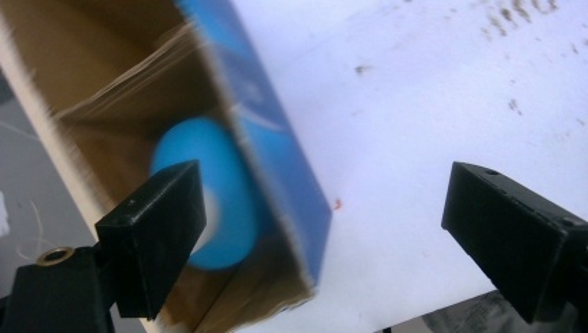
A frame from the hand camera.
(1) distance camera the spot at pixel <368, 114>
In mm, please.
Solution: Maybe 293 mm.
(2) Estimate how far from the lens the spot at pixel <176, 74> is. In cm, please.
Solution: Depth: 19.0 cm.
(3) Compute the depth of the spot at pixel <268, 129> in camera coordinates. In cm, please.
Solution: The depth is 20.4 cm.
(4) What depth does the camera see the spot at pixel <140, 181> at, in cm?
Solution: Roughly 21.1 cm from the viewpoint.
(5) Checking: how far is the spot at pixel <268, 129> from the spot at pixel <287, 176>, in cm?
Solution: Around 3.5 cm.
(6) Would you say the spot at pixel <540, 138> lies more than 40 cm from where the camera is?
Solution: nope
